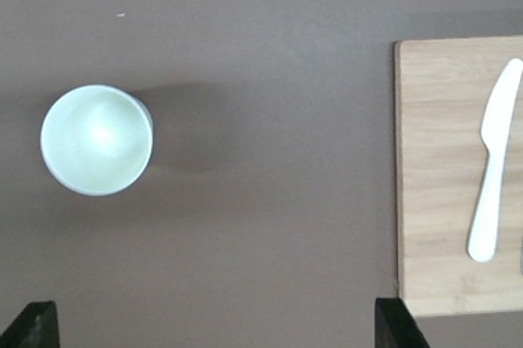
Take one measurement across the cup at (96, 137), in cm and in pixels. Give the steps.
Actual size ~ 7.8 cm
Endpoints: (96, 85), (96, 194)
Size in pixels = 194 - 85 = 109 px
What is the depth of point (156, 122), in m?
0.451
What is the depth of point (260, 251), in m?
0.464
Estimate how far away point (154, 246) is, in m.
0.461
